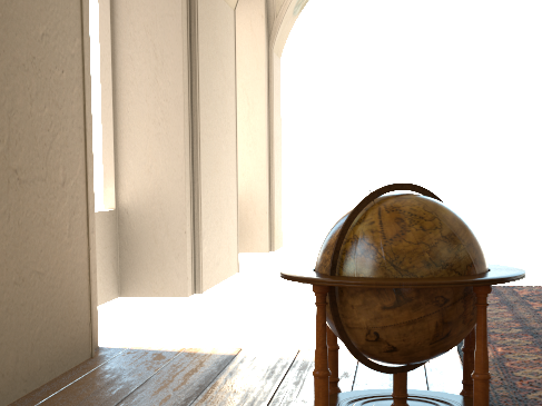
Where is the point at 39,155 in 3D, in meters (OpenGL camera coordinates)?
(-1.68, 0.35, -7.15)

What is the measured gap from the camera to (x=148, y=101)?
1258 cm

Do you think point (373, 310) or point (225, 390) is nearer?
point (373, 310)

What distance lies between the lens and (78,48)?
319 inches

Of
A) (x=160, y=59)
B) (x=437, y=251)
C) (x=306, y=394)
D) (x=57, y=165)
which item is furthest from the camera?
(x=160, y=59)

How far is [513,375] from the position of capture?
7211 mm

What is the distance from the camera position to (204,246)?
13238 millimetres

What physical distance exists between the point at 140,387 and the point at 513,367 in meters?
2.82

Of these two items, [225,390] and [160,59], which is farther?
[160,59]

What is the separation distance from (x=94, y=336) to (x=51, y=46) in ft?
8.15

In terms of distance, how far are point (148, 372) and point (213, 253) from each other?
6.35 metres

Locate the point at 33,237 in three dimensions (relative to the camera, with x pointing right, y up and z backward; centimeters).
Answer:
(-170, -25, -699)

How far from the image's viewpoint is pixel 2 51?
6524mm

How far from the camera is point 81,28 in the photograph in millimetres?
8192

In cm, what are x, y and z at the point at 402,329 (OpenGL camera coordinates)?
(65, -63, -488)

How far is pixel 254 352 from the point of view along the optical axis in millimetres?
8433

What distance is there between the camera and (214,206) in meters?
14.0

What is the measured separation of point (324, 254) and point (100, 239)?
7.19 metres

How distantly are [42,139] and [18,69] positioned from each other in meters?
0.63

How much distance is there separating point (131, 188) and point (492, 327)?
203 inches

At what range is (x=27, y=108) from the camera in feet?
22.7

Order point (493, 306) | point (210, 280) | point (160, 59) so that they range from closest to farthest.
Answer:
1. point (493, 306)
2. point (160, 59)
3. point (210, 280)

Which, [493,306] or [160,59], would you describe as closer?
[493,306]
